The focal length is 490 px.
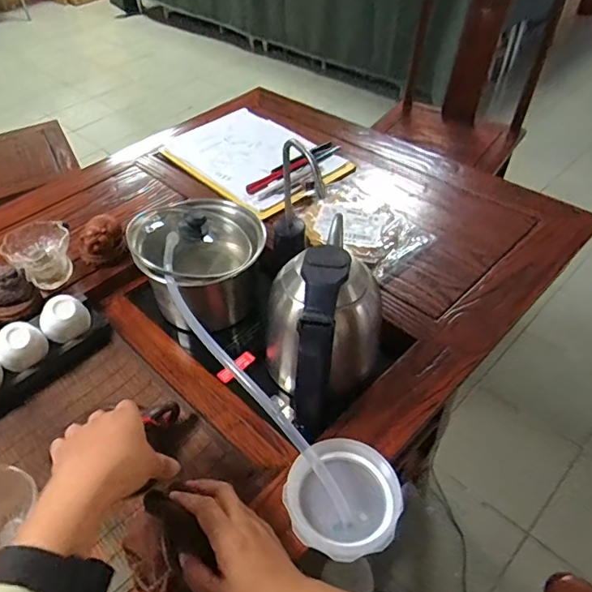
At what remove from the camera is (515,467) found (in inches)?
55.11

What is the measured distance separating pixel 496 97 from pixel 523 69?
0.293 meters

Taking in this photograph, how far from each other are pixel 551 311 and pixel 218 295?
1213 millimetres

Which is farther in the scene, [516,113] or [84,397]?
[516,113]

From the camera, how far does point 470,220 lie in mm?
821

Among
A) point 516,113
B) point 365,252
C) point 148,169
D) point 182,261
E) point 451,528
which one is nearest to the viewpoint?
point 182,261

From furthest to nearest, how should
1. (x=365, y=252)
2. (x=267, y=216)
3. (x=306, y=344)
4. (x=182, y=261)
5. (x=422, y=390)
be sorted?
(x=267, y=216) > (x=365, y=252) > (x=182, y=261) > (x=422, y=390) > (x=306, y=344)

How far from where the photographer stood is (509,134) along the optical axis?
1691 millimetres

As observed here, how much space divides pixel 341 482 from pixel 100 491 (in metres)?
0.256

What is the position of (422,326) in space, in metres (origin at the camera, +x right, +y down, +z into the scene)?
(0.163, 0.040, 0.657)

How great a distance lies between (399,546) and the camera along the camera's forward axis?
3.724 feet

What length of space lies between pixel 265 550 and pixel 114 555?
0.175 metres

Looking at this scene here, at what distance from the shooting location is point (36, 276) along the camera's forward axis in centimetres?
67.3

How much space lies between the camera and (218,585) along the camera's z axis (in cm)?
38.4

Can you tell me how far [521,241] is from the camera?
2.505ft

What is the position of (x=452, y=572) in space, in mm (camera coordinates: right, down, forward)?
(353, 626, 1128)

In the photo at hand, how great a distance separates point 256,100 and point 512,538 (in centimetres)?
120.7

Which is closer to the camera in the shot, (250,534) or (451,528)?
(250,534)

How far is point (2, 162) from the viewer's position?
5.258 ft

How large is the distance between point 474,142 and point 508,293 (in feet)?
3.917

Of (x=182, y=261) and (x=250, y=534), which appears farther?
(x=182, y=261)

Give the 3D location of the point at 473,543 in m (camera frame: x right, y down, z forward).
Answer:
(0.433, 0.611, 1.233)

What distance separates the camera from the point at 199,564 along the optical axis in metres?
0.404
